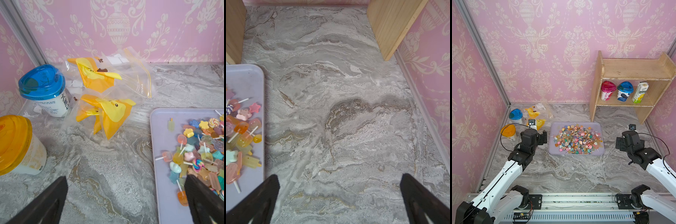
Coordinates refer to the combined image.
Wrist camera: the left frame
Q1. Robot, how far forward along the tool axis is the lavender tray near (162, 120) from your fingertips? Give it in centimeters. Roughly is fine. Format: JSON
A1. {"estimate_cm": 23}

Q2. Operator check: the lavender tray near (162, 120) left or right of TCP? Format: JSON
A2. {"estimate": "right"}

